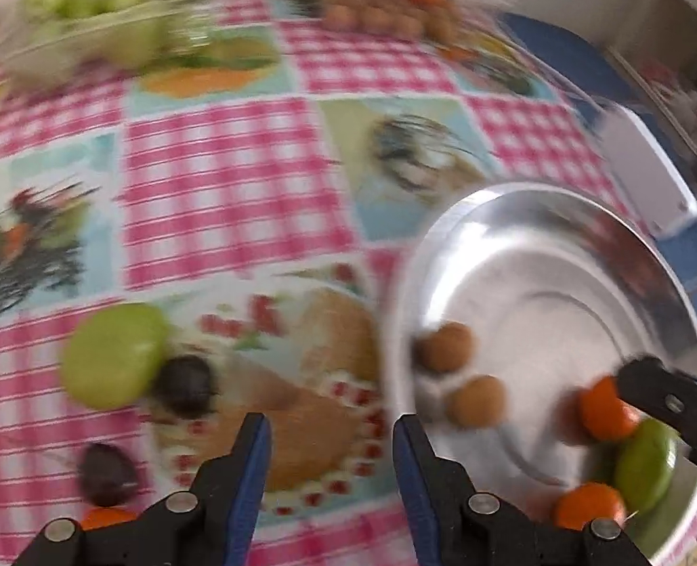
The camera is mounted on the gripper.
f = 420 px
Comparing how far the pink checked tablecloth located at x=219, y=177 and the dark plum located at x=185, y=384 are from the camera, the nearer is the dark plum.
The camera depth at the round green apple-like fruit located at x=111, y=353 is 14.4 cm.
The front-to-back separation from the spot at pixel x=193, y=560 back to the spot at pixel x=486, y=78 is 26.7 cm.
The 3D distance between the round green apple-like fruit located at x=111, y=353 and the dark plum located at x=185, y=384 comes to 3.3 cm.
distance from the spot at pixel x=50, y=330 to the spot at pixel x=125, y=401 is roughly 6.9 cm
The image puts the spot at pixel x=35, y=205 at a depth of 19.8 cm.
